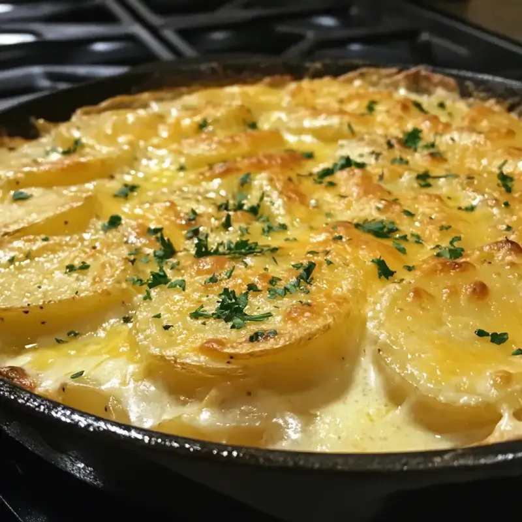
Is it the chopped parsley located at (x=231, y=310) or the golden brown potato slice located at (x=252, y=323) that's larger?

the golden brown potato slice

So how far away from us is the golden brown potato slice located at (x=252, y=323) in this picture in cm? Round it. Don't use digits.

twenty-nine centimetres

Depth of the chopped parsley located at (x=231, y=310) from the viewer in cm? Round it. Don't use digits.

thirty centimetres

